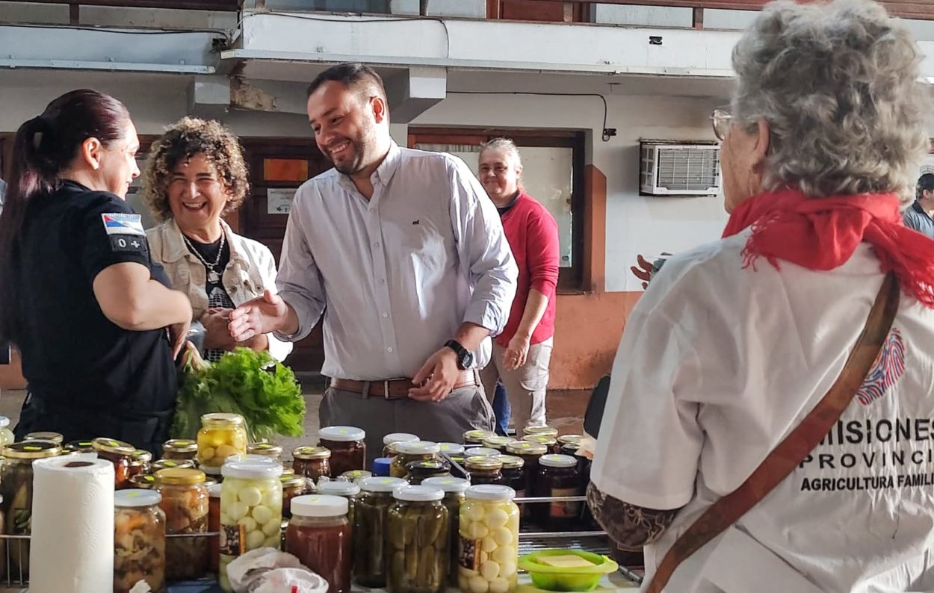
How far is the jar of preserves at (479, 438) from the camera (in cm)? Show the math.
Endpoints: (463, 436), (496, 436)
Real span ≈ 7.7 cm
Span in the image = 496 − 463 = 33 px
Focal length ≈ 1000 px
Depth = focal length × real span ÷ span in the image = 1000 × 7.7 ÷ 33 = 233.3 cm
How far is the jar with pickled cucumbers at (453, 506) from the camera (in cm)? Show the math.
Endpoints: (428, 477), (455, 587)
Real span ≈ 19.7 cm
Span in the image = √((455 − 428)² + (587 − 477)²) = 113 px
Depth = focal length × real span ÷ span in the image = 1000 × 19.7 ÷ 113 = 174.3 cm
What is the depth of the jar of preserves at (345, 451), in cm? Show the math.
Endpoints: (338, 425), (338, 476)
Real span ≈ 11.1 cm
Span in the image = 476 − 425 = 51 px
Depth = focal length × real span ÷ span in the image = 1000 × 11.1 ÷ 51 = 217.6 cm
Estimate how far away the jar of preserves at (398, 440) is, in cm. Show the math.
Endpoints: (384, 455), (417, 436)
Real span ≈ 8.4 cm
Span in the image = √((417 − 384)² + (455 − 436)²) = 38 px
Depth = focal length × real span ÷ span in the image = 1000 × 8.4 ÷ 38 = 221.1 cm
